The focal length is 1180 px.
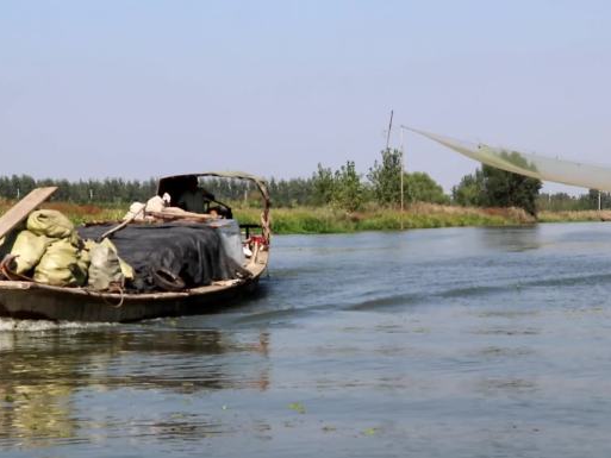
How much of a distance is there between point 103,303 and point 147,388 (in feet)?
14.8

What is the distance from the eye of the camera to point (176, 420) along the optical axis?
9.18 meters

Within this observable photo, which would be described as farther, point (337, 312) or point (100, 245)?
point (337, 312)

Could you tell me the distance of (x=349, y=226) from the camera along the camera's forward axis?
6075cm

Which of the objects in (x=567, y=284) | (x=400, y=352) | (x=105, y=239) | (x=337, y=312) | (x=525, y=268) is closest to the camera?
(x=400, y=352)

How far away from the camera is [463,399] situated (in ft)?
33.3

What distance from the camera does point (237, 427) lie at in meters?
8.96

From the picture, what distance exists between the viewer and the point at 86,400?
33.1 ft

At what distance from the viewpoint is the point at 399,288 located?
76.0 ft

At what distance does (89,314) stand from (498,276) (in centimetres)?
1295

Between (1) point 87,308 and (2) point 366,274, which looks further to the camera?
(2) point 366,274

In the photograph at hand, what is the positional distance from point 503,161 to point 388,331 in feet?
46.3

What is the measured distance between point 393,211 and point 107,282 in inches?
2238

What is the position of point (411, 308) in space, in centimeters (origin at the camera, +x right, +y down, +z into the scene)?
(176, 132, 1955)

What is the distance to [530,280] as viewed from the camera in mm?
25002

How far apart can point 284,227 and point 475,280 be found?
29551mm

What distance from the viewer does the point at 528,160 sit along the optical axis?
28628 millimetres

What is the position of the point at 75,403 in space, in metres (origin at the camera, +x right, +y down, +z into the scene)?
(-1.93, 1.47, 9.88)

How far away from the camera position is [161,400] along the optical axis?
10070 millimetres

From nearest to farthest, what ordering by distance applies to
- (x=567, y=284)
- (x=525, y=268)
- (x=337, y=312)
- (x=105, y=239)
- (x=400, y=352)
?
(x=400, y=352) < (x=105, y=239) < (x=337, y=312) < (x=567, y=284) < (x=525, y=268)

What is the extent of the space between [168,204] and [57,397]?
11.5 meters

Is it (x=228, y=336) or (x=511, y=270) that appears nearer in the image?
(x=228, y=336)

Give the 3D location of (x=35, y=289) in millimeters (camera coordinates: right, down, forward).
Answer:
(-3212, 722, 13998)
